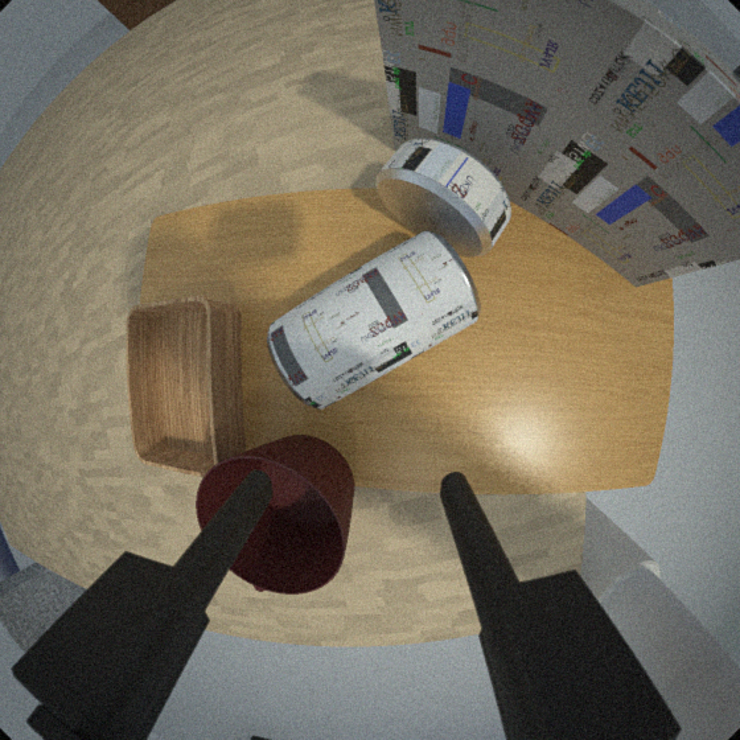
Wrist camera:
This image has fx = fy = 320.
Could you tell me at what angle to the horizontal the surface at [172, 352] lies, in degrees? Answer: 0
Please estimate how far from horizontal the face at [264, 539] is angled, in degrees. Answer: 84
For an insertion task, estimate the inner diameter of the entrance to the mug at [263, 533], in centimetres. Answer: 9.7
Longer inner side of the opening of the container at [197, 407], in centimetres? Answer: 12.9
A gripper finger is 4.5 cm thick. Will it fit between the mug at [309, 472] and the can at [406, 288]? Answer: No
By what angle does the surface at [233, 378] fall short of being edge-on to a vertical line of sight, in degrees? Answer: 0
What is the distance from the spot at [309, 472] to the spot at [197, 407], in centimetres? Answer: 14.7
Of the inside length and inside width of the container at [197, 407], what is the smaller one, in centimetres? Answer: 8.9
